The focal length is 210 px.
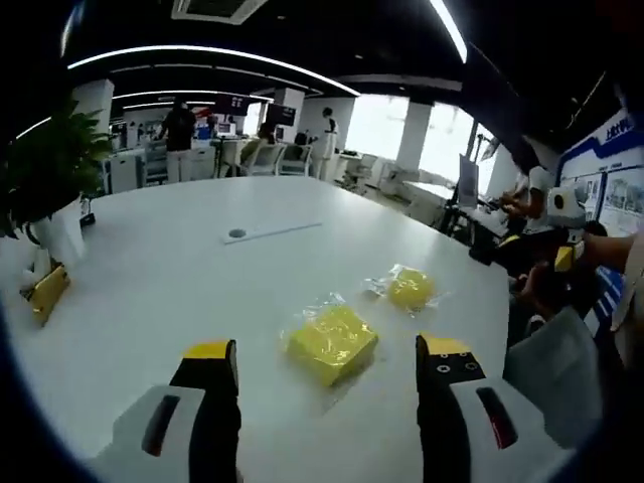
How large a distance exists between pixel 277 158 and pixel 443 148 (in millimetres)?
3781

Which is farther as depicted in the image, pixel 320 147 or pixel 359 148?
pixel 359 148

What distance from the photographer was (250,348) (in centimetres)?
22.5

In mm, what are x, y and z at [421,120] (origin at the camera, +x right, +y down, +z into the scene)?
(2295, -2945, 4199)

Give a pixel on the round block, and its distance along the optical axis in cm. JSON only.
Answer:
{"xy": [409, 288], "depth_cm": 34.0}

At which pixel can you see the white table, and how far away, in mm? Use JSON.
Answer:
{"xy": [151, 253], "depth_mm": 326}

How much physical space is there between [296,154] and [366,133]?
307.1 cm

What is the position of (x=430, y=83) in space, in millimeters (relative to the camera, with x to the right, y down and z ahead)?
(2037, -3117, 2950)

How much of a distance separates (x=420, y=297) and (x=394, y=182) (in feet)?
16.154

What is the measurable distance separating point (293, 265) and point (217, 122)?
3.310 meters

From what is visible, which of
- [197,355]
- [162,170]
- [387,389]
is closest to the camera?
[197,355]

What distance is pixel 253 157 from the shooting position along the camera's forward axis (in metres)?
2.299

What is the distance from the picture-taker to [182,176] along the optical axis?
215.3cm

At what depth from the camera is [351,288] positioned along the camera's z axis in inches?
14.80

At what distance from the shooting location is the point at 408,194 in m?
4.631

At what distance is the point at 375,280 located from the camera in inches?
16.11

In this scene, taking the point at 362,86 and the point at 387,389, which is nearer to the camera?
the point at 387,389

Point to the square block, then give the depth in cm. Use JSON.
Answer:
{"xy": [332, 344], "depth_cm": 21.3}

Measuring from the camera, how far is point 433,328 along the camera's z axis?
0.308m

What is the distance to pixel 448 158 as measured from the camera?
4.010 m
